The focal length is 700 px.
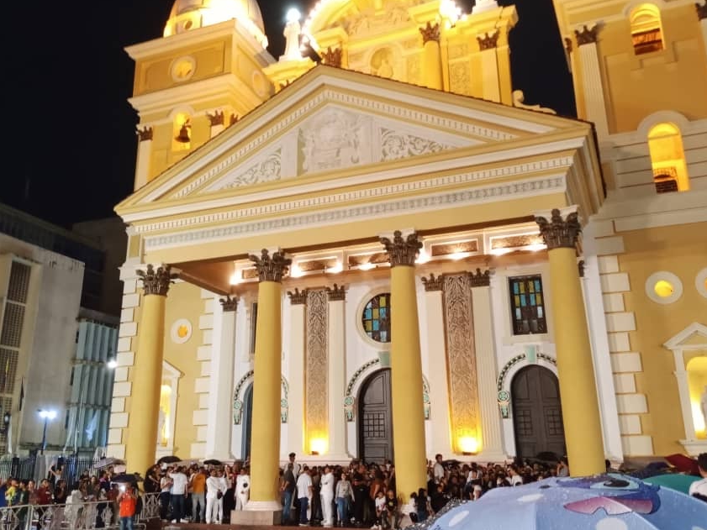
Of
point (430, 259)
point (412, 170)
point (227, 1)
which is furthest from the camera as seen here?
point (227, 1)

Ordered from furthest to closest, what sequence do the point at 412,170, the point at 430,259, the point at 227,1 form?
the point at 227,1
the point at 430,259
the point at 412,170

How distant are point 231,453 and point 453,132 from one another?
11.5 metres

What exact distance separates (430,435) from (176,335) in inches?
349

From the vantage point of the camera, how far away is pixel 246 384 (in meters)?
21.3

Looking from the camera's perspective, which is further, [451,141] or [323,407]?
[323,407]

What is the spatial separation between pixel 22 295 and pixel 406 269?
38559 mm

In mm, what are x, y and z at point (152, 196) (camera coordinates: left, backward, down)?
(5444, -18649, -1868)

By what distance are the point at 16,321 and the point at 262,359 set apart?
116ft

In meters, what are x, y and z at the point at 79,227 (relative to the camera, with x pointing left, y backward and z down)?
(26.02, -65.18, -3.59)

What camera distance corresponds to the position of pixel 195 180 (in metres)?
18.4

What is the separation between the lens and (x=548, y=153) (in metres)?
15.3

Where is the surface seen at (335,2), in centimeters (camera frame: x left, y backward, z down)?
(63, -2470, -941)

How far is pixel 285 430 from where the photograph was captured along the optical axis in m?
20.6

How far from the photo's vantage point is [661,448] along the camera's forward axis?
54.6ft

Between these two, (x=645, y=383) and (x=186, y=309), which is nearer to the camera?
(x=645, y=383)

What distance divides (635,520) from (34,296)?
49346 millimetres

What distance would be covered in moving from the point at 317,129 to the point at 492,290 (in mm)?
6695

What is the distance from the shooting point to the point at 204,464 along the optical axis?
779 inches

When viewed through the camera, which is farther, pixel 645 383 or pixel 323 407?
pixel 323 407

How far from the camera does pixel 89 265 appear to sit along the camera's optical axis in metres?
59.7

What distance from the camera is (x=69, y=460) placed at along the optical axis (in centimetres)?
3050

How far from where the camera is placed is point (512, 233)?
62.1 ft
